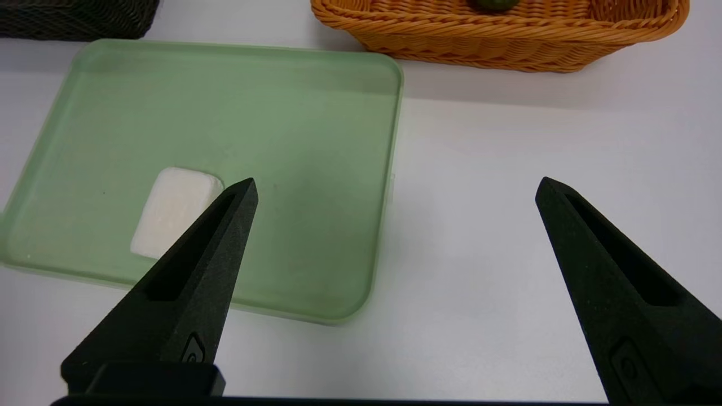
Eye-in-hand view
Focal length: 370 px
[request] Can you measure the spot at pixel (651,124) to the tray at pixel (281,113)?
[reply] Approximately 358 mm.
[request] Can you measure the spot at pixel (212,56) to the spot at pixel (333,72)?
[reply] Approximately 143 mm.
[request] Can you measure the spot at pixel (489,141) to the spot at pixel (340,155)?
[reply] Approximately 144 mm.
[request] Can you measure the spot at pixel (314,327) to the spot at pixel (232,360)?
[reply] Approximately 76 mm.
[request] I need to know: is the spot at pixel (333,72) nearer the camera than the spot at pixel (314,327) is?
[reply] No
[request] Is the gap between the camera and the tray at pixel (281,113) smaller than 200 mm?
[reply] No
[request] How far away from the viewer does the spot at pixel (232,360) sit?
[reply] 311 mm or so.
